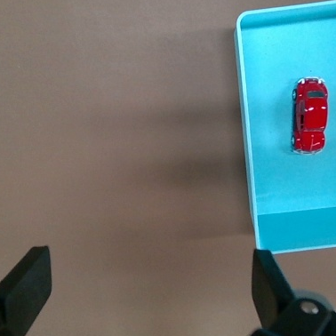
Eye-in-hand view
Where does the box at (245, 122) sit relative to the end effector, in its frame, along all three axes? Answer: 10.3 cm right, 3.9 cm up and 29.8 cm forward in the gripper frame.
